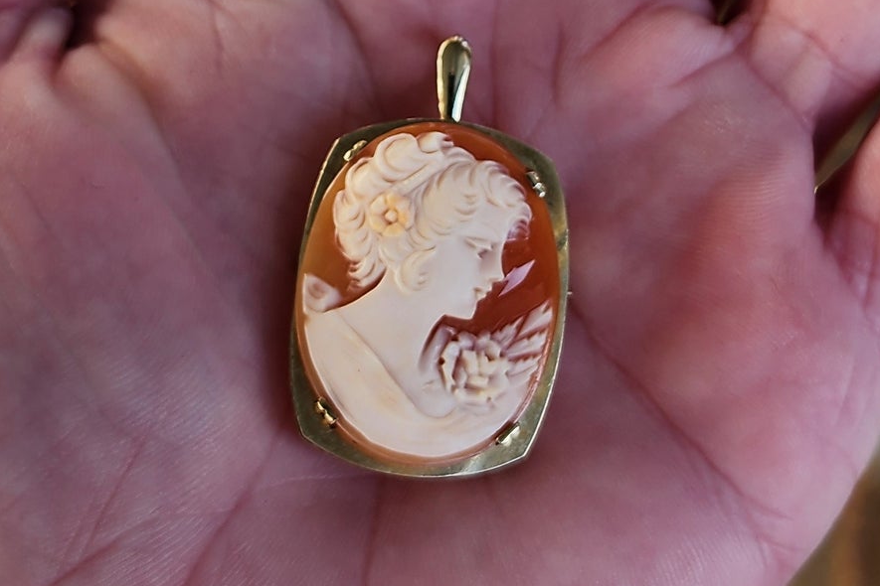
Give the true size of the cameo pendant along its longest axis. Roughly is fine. ~4 cm.
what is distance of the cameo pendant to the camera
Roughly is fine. ~20 cm.
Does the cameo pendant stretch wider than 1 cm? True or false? True.
